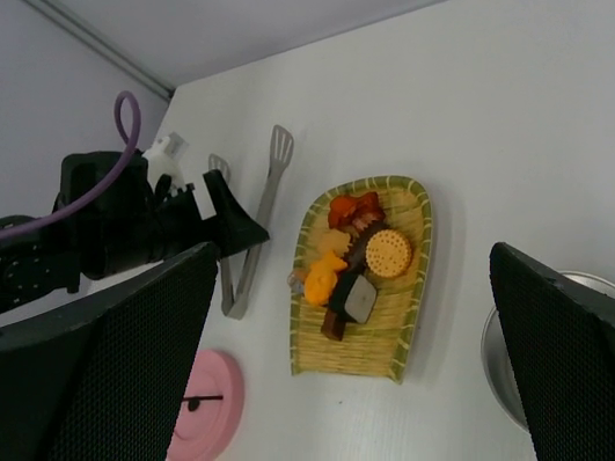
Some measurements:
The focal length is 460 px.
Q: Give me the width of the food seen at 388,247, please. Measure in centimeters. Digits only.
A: 4.8
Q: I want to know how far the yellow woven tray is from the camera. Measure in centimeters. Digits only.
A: 42.5
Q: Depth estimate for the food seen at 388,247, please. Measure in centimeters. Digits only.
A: 45.8
